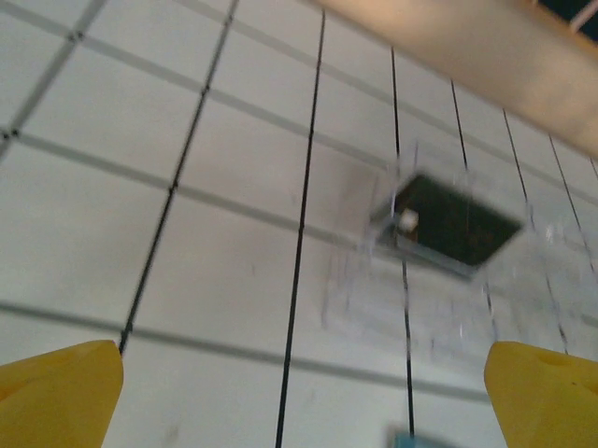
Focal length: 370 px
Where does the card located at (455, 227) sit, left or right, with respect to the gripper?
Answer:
right
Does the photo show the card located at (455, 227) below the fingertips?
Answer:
no
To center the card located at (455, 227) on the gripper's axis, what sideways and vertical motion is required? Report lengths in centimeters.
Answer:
right by 10.5 and down by 3.9
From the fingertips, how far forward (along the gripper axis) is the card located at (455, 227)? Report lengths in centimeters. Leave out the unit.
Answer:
15.5
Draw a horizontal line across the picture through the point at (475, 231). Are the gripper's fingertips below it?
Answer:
yes
